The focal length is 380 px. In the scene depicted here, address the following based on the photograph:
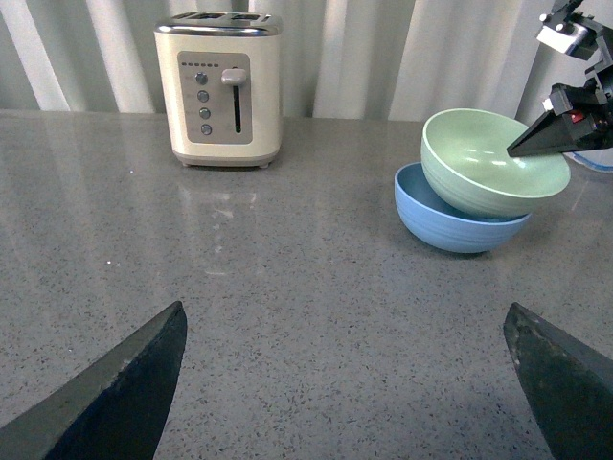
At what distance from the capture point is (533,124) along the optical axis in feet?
1.24

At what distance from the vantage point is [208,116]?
1.585 ft

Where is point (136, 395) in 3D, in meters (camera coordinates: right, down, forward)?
(-0.034, 0.032, 0.076)

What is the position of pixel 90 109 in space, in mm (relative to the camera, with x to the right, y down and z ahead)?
(-446, -260, 783)

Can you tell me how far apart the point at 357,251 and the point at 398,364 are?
5.46 inches

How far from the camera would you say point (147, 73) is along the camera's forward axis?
726mm

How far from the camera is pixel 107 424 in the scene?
2.65 inches

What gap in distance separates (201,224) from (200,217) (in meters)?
0.02

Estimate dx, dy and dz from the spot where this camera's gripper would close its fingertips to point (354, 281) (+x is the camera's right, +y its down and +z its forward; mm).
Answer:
(35, 20, 244)

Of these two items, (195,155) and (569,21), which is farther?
(195,155)

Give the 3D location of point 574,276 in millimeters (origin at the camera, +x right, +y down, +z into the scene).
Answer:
(258, 39, 364)

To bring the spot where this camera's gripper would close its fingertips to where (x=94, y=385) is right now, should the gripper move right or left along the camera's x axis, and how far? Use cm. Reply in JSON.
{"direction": "left", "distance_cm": 4.7}

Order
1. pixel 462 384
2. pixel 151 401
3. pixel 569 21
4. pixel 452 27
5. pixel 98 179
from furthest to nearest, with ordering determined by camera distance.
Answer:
pixel 452 27, pixel 98 179, pixel 569 21, pixel 462 384, pixel 151 401

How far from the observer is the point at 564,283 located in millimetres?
355

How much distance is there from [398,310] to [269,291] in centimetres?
11.0

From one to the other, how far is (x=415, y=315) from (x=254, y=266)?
15.0 cm

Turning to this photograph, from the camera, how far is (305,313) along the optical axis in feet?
1.01

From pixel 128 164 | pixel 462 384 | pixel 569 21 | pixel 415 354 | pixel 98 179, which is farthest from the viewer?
pixel 128 164

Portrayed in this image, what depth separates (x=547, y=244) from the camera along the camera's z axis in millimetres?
411

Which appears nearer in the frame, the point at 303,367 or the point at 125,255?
the point at 303,367

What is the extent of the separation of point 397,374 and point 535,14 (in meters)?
0.73

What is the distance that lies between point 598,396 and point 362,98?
0.75m

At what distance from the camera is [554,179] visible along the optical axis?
1.183 ft

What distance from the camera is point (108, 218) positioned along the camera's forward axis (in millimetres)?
425

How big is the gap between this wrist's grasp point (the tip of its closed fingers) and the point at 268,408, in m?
0.16

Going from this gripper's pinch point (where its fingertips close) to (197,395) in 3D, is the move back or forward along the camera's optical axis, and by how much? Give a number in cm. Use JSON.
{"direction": "forward", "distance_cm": 14.1}

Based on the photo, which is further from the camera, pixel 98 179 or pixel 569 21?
pixel 98 179
